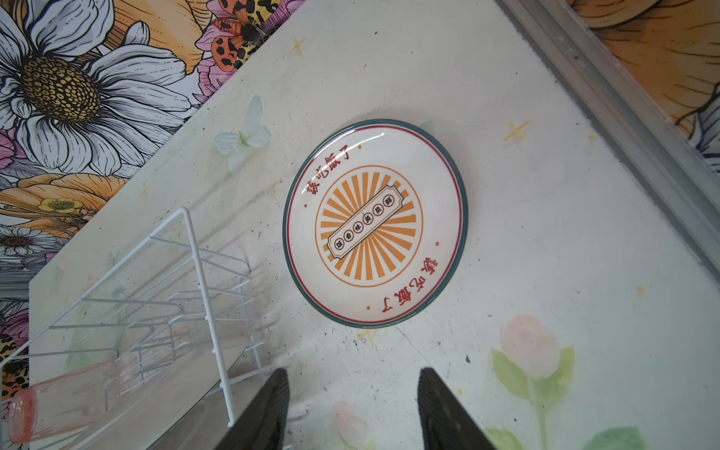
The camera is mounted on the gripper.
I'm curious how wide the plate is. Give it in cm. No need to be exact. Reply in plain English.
Around 20 cm, I'd say.

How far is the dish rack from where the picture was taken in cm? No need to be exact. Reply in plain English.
Estimated at 42 cm.

